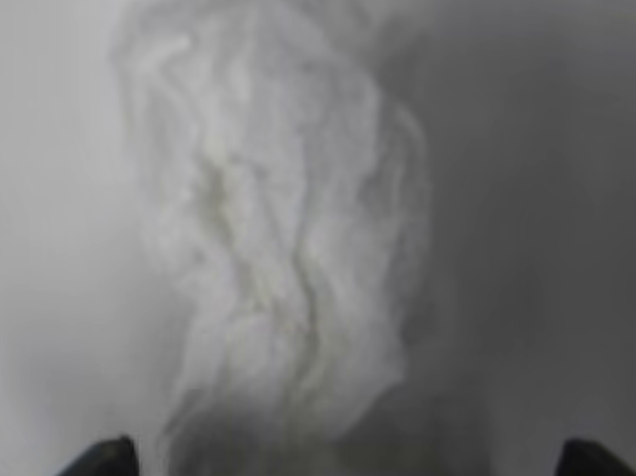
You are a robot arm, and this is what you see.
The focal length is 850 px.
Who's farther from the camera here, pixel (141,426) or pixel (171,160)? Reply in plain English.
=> Between pixel (141,426) and pixel (171,160), the object deeper in the scene is pixel (141,426).
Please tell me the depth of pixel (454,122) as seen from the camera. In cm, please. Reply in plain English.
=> The camera sees pixel (454,122) at a depth of 13.0 cm.
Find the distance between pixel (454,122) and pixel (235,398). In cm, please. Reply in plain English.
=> Going straight from pixel (454,122) to pixel (235,398) covers 5.2 cm.
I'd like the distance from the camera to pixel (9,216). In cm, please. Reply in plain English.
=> Pixel (9,216) appears at a camera distance of 13.9 cm.
